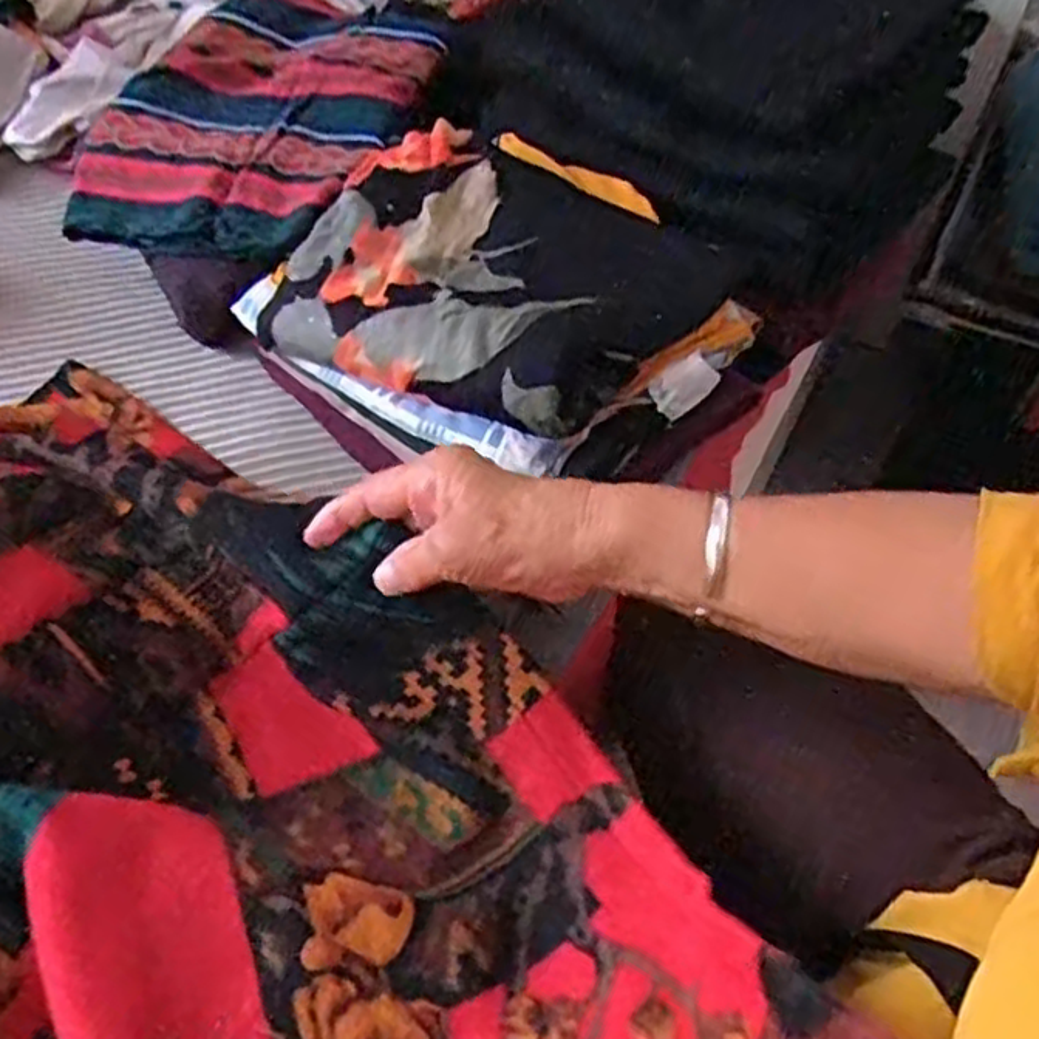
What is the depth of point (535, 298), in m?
0.521
